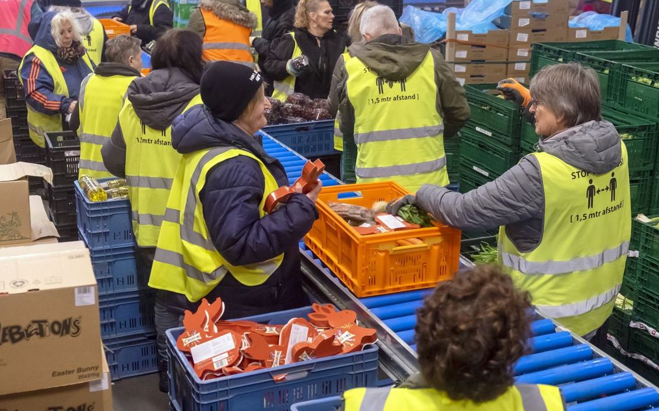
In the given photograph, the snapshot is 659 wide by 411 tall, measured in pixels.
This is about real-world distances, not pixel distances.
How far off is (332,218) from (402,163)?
1.37m

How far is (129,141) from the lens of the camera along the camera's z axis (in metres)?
4.19

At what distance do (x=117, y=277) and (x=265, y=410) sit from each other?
2.09 meters

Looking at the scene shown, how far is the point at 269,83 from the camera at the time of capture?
709cm

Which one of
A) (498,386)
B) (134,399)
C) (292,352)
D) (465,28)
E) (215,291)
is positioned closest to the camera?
(498,386)

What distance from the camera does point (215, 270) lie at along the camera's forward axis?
3.06 m

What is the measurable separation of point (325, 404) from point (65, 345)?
958mm

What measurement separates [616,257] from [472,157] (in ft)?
9.69

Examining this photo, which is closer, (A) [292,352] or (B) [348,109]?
(A) [292,352]

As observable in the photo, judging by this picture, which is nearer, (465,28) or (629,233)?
(629,233)

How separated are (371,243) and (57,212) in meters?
3.13

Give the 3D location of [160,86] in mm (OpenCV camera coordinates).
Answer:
(-879, -618, 4070)

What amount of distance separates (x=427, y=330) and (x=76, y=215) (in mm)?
4215

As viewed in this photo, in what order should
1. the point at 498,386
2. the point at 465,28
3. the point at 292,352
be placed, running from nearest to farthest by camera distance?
the point at 498,386 < the point at 292,352 < the point at 465,28

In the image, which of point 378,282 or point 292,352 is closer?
point 292,352

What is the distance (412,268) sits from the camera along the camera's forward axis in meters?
3.20

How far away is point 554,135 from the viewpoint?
10.1 feet

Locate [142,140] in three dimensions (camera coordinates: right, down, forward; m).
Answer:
(-0.99, -0.34, 4.14)

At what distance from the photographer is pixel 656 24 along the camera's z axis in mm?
10364

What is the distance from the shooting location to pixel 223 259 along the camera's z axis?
3059 millimetres

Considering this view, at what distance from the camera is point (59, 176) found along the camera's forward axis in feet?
17.6

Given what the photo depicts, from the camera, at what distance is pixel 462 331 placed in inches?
63.8

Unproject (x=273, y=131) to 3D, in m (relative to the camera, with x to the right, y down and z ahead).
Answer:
(-0.42, -0.56, 5.92)
